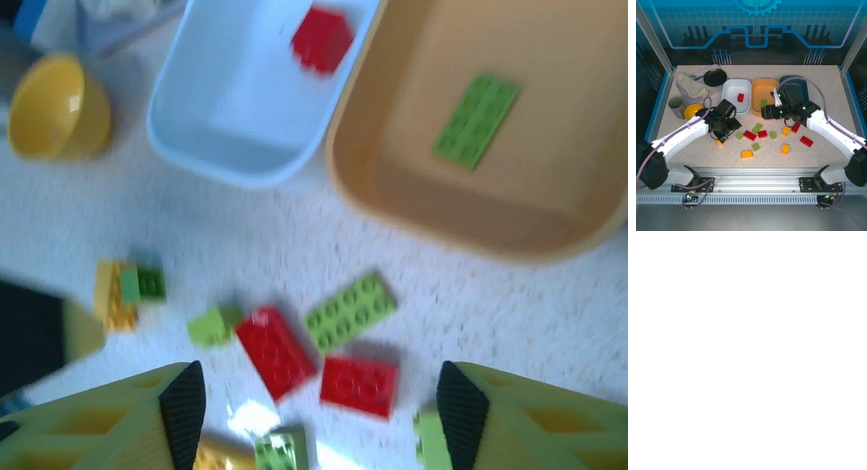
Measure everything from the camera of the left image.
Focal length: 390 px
the red lego at (359, 385) real-world length ... 4.9 centimeters
the red lego at (359, 385) width, estimated ... 3.2 centimeters
range to the red lego at (359, 385) ... 24.9 centimeters
distance camera to the green plate at (350, 311) ... 27.3 centimeters
